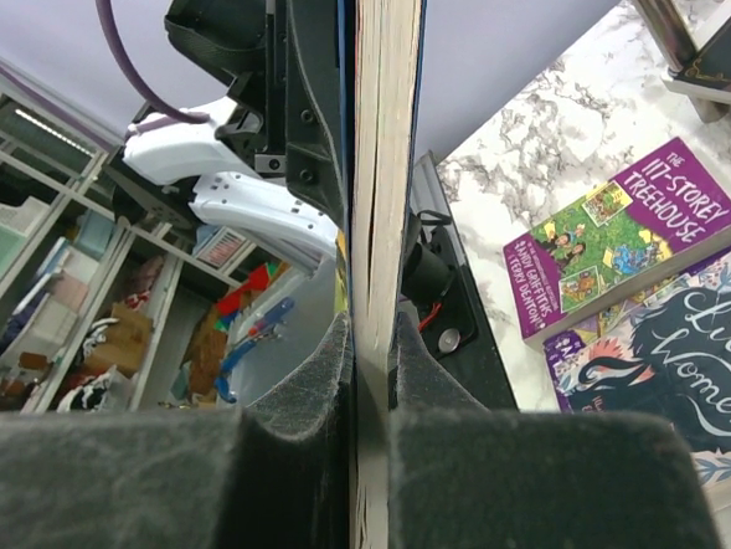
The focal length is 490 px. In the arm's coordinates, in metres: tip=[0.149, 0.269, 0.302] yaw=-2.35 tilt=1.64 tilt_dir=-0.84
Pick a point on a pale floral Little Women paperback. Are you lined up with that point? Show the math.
Pale floral Little Women paperback: pixel (695, 365)
Going straight down, the gripper lands at: (677, 507)
Error right in the image ≈ 0.040 m
Error up in the image ≈ 0.079 m
Image right, in the arm's axes = (cos(yaw), sin(yaw)) = (cos(-2.35), sin(-2.35)) = (-0.703, -0.711)
Image up, in the arm's axes = (-sin(yaw), cos(yaw)) = (0.711, -0.703)
Move = error right · image right + error up · image up = 0.040 · (-0.703, -0.711) + 0.079 · (0.711, -0.703) = (0.028, -0.084) m
Goal = tip + move = (0.149, 0.269) + (0.028, -0.084) = (0.177, 0.185) m
Distance to move = √(0.028² + (-0.084)²) = 0.089 m
Lined up (within 0.02 m)? 0.089 ≥ 0.02, so no
